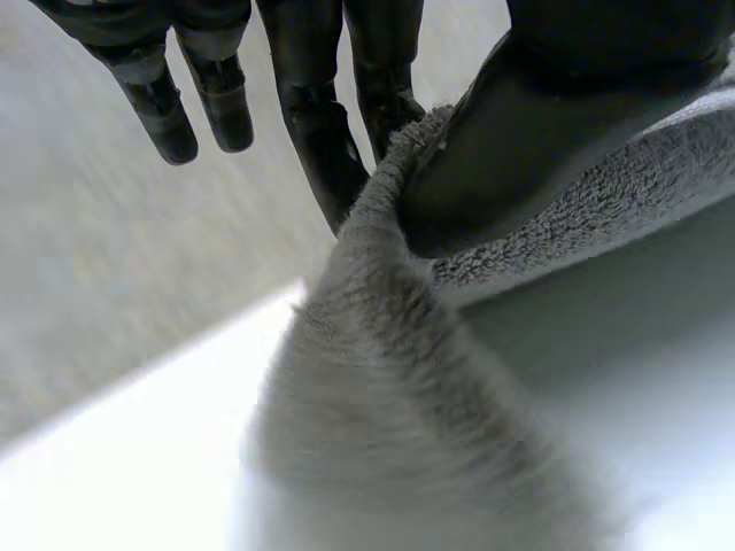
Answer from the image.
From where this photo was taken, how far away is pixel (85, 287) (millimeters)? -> 547 mm, roughly.
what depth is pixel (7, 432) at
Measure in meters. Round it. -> Somewhere near 0.53 m.
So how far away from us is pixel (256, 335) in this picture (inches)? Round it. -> Close to 21 in.
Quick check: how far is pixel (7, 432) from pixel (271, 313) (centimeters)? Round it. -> Somewhere around 33 cm.
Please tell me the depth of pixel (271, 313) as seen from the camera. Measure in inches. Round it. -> Roughly 24 in from the viewpoint.
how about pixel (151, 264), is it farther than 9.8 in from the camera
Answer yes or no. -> Yes.
